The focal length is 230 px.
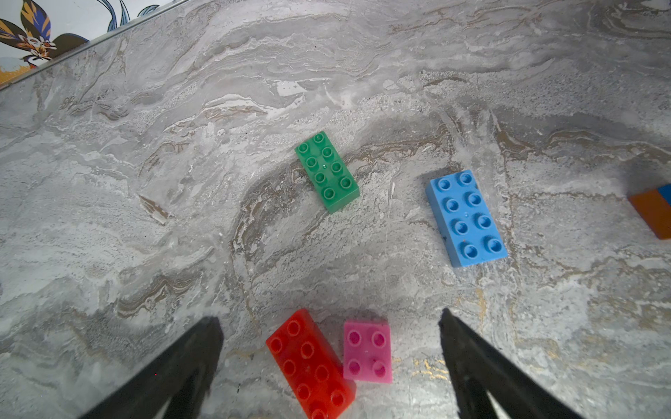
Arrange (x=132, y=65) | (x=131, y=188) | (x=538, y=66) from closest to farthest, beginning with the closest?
(x=538, y=66) → (x=131, y=188) → (x=132, y=65)

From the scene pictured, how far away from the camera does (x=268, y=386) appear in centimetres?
17.9

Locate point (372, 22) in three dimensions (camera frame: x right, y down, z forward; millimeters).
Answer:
(48, -190, 271)

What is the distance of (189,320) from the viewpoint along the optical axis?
203 mm

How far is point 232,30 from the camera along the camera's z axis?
1.020 feet

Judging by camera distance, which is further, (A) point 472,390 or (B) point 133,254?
(B) point 133,254

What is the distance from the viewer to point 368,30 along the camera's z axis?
26.8 centimetres

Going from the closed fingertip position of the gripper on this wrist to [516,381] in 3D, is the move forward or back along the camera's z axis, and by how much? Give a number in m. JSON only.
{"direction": "back", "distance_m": 0.029}

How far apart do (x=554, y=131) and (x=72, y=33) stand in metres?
0.67

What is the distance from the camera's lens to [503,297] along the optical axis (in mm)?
169

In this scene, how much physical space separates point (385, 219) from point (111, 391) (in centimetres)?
26.7

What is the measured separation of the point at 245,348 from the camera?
0.619ft

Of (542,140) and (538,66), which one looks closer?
(542,140)

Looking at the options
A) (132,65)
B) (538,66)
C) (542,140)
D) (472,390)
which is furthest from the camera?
(132,65)

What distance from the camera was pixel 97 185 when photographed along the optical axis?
0.27 meters

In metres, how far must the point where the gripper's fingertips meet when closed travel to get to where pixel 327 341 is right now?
0.10

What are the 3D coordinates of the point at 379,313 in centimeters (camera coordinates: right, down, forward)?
(3.8, 8.3, 18.1)

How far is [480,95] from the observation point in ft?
0.72

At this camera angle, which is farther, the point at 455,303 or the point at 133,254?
the point at 133,254

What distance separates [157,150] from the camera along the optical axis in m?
0.27

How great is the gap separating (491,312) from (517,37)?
9.60 inches

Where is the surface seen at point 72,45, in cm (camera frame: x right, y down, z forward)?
(-43.6, -24.0, 39.4)

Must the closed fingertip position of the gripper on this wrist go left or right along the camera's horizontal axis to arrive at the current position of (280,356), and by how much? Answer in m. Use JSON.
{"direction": "left", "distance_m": 0.035}

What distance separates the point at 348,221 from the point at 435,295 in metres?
0.09

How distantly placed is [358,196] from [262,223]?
92mm

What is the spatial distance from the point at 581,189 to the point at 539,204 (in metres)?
0.03

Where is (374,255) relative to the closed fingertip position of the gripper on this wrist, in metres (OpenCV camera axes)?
(0.036, -0.006, 0.098)
